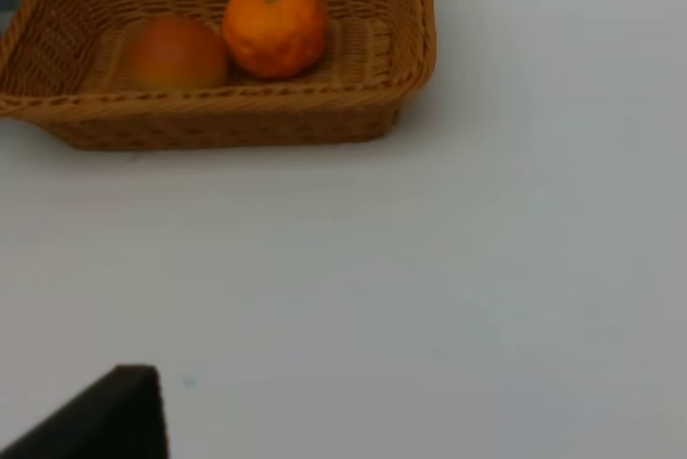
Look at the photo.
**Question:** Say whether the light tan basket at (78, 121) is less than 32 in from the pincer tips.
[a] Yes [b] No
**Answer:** a

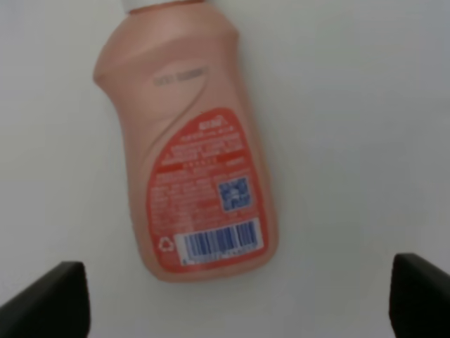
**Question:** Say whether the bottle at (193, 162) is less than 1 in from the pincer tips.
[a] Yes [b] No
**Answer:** b

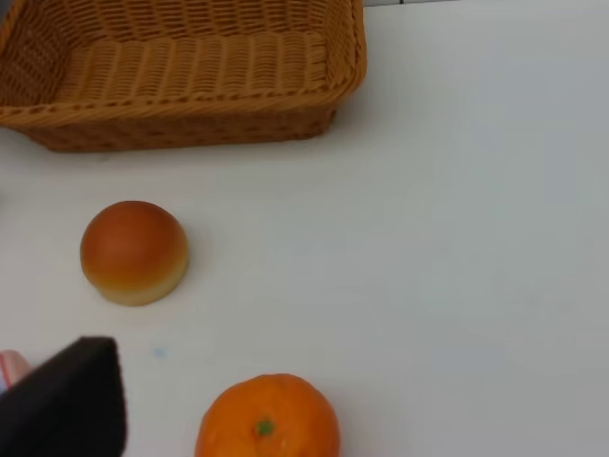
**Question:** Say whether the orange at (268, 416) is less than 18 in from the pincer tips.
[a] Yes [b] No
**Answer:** a

